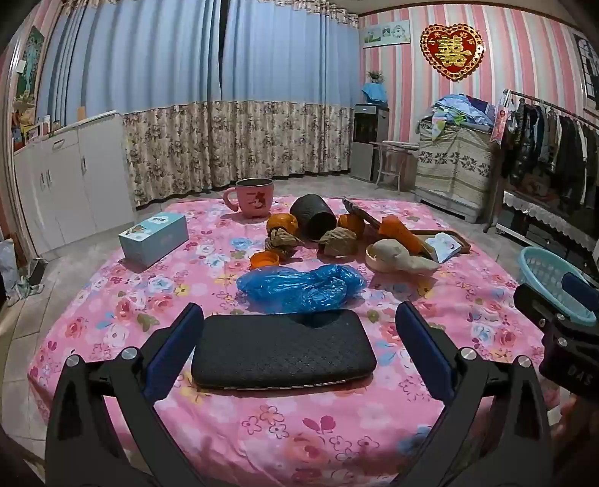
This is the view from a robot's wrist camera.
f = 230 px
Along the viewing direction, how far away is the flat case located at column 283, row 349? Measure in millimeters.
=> 178 millimeters
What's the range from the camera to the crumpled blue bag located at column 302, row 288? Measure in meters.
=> 0.23 meters
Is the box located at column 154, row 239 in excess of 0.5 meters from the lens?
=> no
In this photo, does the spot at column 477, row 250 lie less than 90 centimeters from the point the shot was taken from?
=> yes
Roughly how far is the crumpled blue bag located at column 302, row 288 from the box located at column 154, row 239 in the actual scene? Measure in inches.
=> 9 inches
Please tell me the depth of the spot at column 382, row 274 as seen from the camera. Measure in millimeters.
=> 299 millimeters
